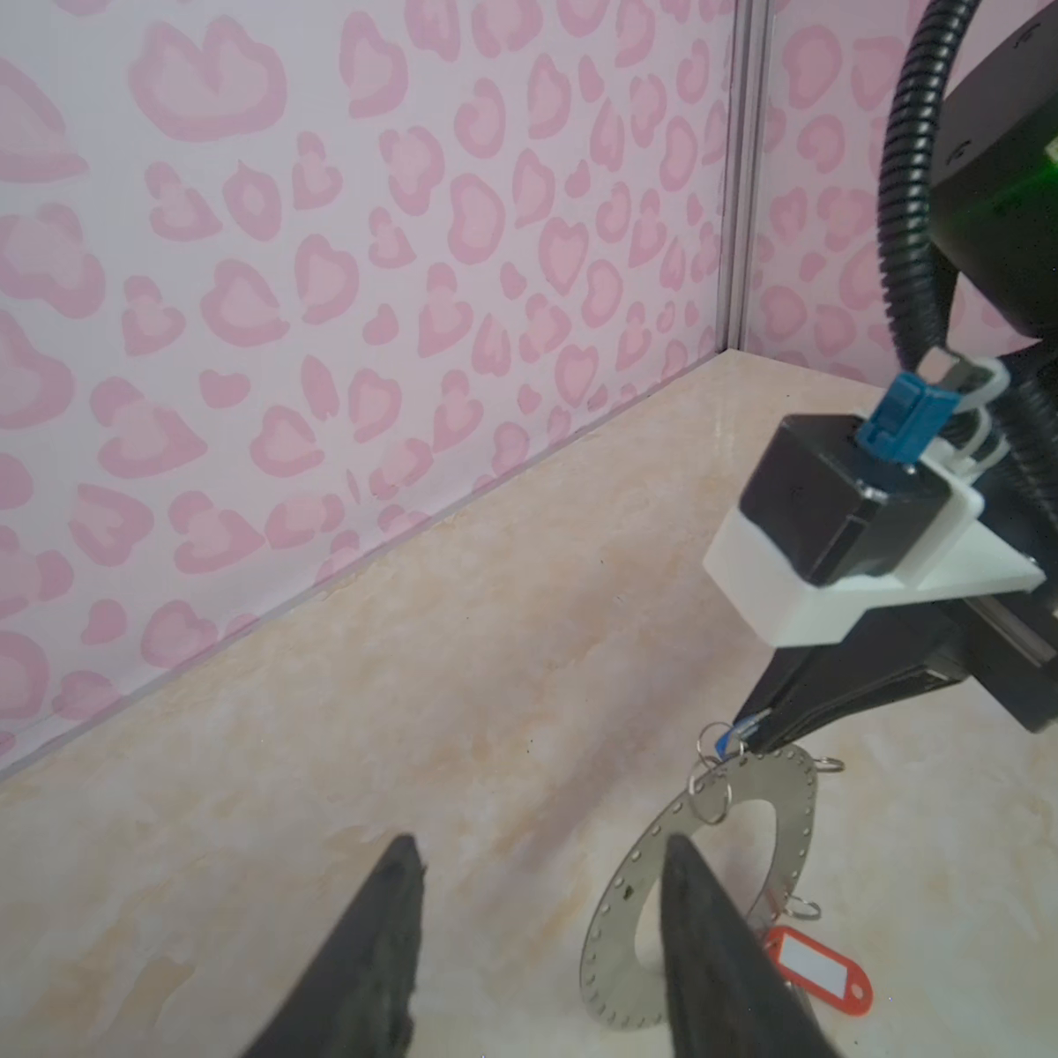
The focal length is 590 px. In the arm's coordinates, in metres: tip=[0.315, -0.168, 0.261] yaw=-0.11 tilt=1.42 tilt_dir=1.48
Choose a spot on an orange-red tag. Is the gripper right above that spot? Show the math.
Orange-red tag: at (807, 964)
Going straight down, the gripper lands: below the picture
Error right in the picture ≈ 0.108 m
Error up in the picture ≈ 0.072 m
Picture right, in the arm's axes = (cos(yaw), sin(yaw)) = (cos(-0.11), sin(-0.11)) = (0.994, -0.110)
Picture up, in the arm's axes = (-sin(yaw), cos(yaw)) = (0.110, 0.994)
Move = error right * picture right + error up * picture up = 0.108 * (0.994, -0.110) + 0.072 * (0.110, 0.994) = (0.115, 0.060) m
Target = tip + move = (0.315, -0.168) + (0.115, 0.060) = (0.430, -0.108) m
Length of the move = sqrt(0.115^2 + 0.060^2) = 0.130 m
Lined up (within 0.02 m)? 0.130 >= 0.02, so no
